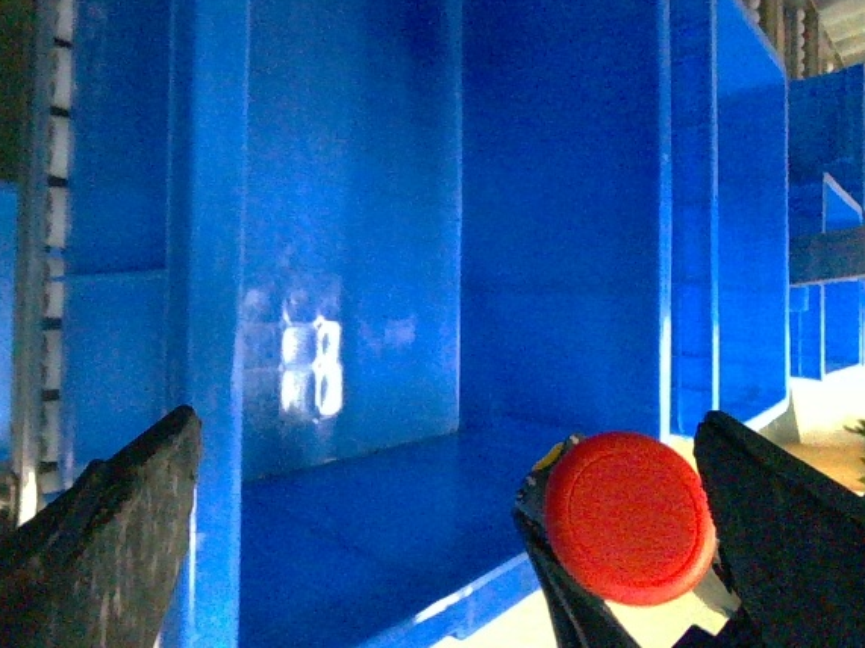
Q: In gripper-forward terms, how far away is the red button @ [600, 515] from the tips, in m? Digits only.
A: 0.012
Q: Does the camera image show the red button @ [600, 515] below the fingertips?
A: yes
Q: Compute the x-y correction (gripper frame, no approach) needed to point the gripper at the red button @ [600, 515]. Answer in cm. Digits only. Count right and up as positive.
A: (+3.8, -3.8)
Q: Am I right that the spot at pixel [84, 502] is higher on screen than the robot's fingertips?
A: no
